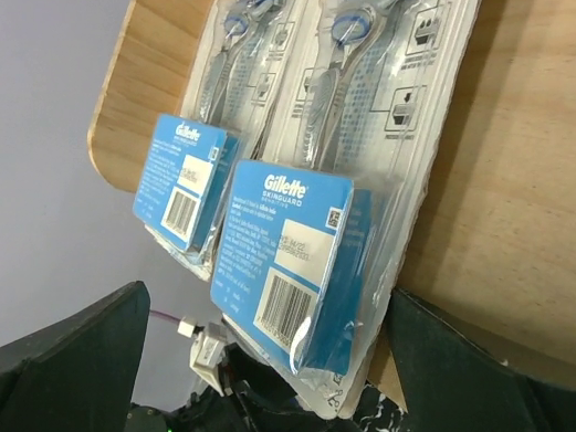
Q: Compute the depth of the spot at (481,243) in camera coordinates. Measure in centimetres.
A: 13.5 cm
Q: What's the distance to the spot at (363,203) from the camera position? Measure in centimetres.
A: 14.9 cm
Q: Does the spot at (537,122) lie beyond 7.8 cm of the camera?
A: yes
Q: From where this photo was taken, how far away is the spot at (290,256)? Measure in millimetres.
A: 160 mm
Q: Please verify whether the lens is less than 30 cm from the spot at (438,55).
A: yes
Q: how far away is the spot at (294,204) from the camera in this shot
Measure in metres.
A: 0.164 m
